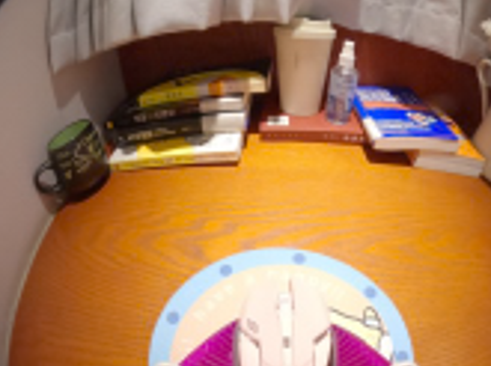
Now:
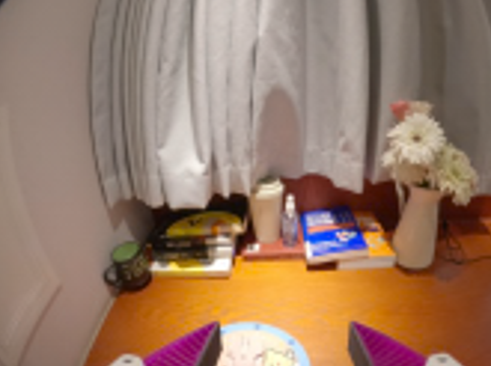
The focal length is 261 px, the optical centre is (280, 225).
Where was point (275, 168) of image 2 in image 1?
[321, 7]
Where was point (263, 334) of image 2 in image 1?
[313, 275]
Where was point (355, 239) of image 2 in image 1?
[437, 126]
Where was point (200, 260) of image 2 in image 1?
[189, 138]
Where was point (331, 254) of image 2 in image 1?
[411, 138]
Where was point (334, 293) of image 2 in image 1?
[420, 201]
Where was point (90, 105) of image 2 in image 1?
out of view
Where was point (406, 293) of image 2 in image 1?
out of view
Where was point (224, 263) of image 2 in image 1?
[230, 140]
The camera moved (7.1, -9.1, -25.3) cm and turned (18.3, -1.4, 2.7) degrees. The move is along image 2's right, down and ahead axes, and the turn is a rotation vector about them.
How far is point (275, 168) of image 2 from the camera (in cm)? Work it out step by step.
In image 1: (321, 7)
Lens distortion: too large to triangulate
Depth by eye ~ 61.8 cm
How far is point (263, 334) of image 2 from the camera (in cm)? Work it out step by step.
In image 1: (313, 275)
Lens distortion: too large to triangulate
Depth by eye ~ 45.8 cm
